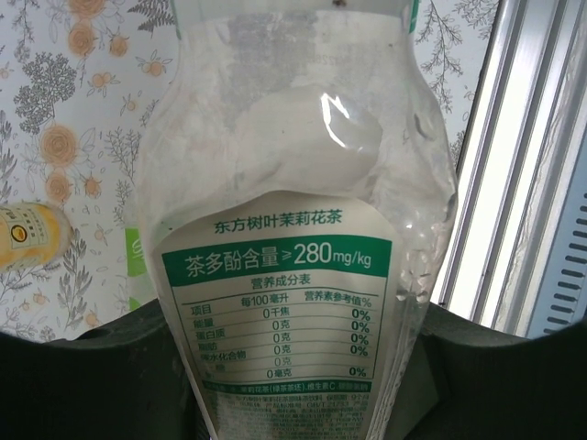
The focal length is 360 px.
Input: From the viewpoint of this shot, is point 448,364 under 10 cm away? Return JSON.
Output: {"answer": true}
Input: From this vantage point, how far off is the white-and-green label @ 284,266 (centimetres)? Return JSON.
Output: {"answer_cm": 6.4}
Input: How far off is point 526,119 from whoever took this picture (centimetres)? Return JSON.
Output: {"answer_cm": 30.2}
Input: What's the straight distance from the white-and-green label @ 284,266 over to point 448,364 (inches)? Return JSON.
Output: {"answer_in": 1.4}
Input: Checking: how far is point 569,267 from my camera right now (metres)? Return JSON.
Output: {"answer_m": 0.307}
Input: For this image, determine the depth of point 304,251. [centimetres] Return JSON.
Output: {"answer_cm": 6.3}
